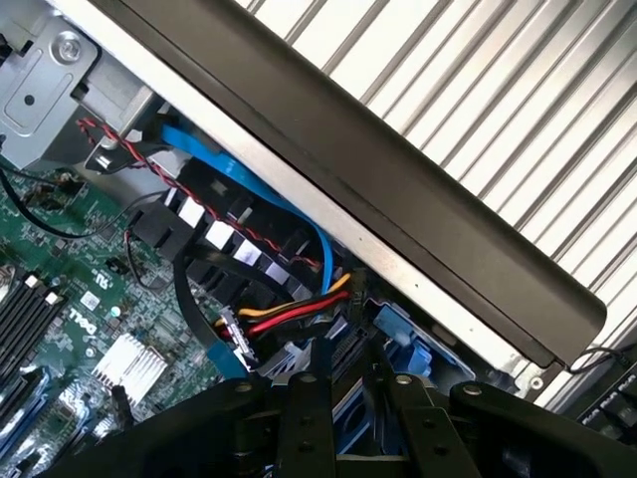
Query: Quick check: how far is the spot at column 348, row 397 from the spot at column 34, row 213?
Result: 0.295 metres.
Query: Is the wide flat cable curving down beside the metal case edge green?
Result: No, it's blue.
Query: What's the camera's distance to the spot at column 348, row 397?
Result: 0.180 metres.
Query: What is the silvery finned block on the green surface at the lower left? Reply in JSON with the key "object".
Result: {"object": "heat sink"}
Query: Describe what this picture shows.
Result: A black gripper reaches into an open computer case with a green circuit board and various cables, next to a ridged metallic surface.
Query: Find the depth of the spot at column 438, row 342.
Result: 0.169 metres.
